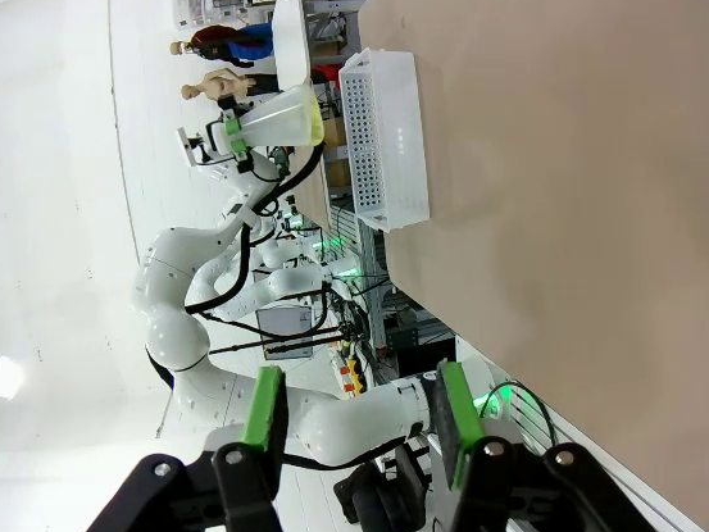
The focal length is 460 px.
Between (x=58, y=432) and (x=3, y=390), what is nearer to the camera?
(x=3, y=390)

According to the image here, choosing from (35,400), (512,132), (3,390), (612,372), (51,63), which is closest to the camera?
(612,372)

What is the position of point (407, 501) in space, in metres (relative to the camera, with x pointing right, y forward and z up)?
(0.332, 2.619, -1.465)

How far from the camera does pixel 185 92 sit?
399.0 cm

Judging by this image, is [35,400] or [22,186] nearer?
[22,186]

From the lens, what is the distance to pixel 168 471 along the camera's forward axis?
0.309ft

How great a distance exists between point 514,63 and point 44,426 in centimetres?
522.1

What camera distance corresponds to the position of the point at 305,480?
345.0 cm

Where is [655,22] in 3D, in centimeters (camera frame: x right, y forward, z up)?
(21.3, 24.6, 17.1)

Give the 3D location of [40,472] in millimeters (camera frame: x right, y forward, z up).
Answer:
(-2883, 3275, -1907)

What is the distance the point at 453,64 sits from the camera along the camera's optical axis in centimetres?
55.5

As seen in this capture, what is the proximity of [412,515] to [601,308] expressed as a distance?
2601 millimetres

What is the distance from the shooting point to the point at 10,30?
3.424 m

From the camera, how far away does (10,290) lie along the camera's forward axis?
398.6 cm

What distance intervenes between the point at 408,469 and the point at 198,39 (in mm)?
3559

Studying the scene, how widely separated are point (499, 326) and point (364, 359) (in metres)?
1.570

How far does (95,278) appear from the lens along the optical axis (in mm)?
4236

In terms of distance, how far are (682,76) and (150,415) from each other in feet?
16.206

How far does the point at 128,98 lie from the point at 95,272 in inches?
70.33

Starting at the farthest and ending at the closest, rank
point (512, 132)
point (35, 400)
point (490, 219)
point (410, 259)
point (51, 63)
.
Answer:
point (35, 400)
point (51, 63)
point (410, 259)
point (490, 219)
point (512, 132)

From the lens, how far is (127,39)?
382.5 centimetres

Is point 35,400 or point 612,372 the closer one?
point 612,372

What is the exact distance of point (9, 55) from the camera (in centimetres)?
349.1
